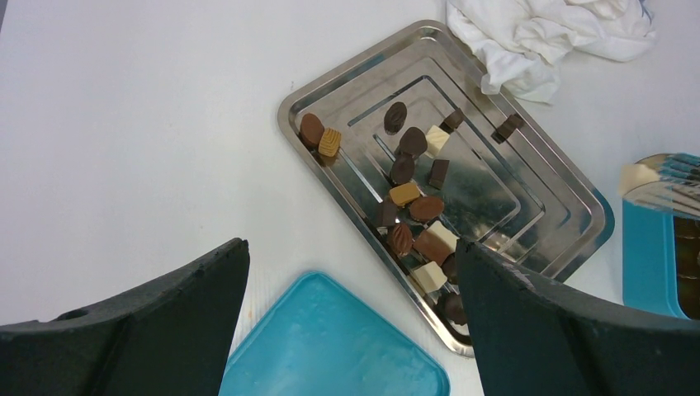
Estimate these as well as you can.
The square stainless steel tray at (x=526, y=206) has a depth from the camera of 41.1 centimetres.
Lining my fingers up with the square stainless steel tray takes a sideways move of 20.1 centimetres right.
